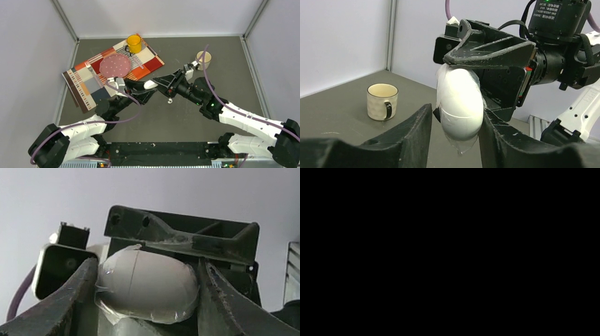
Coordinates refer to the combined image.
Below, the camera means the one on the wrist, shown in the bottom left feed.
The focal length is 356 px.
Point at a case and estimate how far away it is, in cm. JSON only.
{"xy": [146, 284], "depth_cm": 12.5}
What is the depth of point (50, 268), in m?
0.255
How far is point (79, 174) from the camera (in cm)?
70.9
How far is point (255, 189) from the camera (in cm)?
73.1
